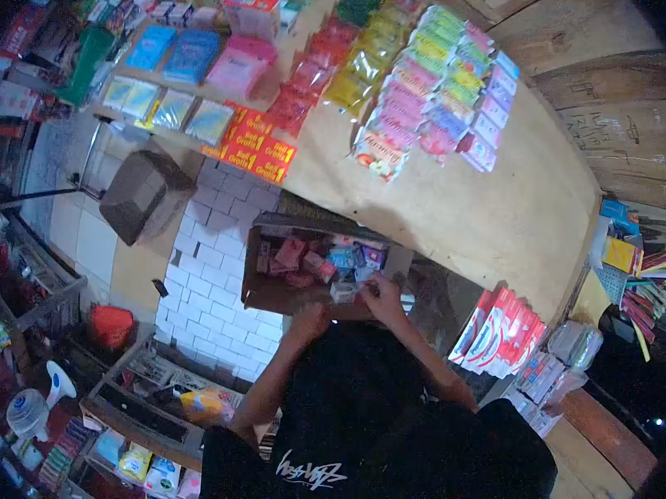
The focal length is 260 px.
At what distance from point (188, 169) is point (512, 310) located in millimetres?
1491

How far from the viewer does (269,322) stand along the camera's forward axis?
139.9 centimetres

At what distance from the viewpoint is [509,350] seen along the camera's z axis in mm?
583

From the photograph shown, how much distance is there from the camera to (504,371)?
0.588 metres

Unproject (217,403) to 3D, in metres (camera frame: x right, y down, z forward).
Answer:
(-0.573, 0.771, 1.004)

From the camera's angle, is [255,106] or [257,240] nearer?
[255,106]

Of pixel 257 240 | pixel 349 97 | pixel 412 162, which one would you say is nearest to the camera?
pixel 349 97

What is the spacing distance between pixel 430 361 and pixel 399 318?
110mm

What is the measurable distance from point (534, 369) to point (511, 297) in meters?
0.472

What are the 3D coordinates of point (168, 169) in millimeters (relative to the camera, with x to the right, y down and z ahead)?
(-846, -412, 1066)

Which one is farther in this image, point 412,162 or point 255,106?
point 412,162

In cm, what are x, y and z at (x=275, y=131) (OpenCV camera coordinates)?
(-10.6, -22.0, 43.1)

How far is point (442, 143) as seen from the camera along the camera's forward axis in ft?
1.472

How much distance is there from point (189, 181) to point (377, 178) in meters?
1.081

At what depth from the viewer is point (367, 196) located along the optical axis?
48.8 centimetres

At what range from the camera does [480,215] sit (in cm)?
53.8

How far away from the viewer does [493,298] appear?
60.8 cm

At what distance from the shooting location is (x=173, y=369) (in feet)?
3.658

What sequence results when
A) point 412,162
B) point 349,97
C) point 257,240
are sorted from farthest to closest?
point 257,240 > point 412,162 > point 349,97

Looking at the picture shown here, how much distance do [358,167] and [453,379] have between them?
0.446 meters

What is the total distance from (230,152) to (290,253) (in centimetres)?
37.9

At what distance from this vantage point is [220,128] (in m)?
0.400
